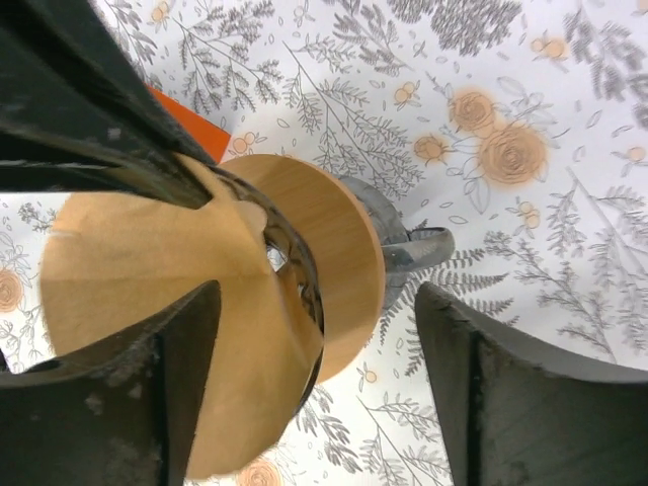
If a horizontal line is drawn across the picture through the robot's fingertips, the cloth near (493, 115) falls above it.
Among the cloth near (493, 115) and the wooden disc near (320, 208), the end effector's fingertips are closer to the wooden disc.
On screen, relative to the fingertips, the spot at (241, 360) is lower.
